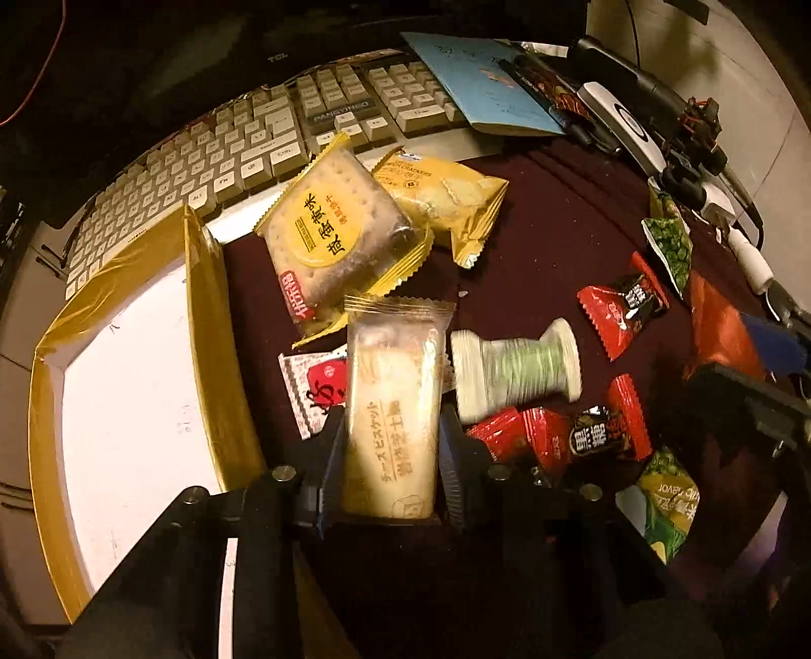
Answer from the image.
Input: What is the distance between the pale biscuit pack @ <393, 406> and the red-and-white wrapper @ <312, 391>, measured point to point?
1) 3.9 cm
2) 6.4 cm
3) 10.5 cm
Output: 1)
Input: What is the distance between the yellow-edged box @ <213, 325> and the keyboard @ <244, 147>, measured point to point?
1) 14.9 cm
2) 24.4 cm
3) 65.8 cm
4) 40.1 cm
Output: 1)
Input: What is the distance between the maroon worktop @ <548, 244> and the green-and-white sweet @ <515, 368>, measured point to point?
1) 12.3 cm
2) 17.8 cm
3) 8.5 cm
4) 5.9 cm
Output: 3)
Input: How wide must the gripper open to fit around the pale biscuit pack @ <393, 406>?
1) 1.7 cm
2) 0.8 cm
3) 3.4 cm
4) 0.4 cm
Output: 3)
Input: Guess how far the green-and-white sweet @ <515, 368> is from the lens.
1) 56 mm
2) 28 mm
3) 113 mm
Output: 3)
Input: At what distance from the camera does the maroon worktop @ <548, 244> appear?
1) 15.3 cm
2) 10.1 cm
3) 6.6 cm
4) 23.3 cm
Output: 1)
